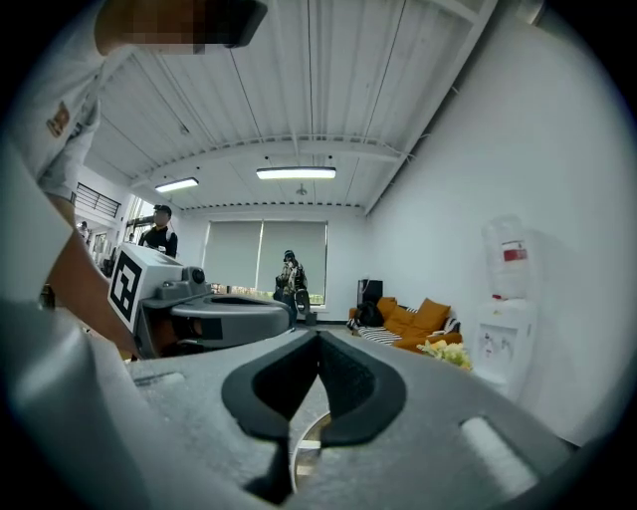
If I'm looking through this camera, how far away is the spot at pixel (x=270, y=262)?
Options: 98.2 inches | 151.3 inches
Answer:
151.3 inches
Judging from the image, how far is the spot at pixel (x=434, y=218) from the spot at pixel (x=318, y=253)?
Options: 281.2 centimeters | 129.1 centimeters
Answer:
281.2 centimeters
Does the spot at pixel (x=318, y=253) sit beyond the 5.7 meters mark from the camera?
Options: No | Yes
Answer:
No
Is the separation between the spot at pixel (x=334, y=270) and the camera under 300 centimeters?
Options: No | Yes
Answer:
No
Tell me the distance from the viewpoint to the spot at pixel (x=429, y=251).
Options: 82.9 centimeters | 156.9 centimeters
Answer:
156.9 centimeters
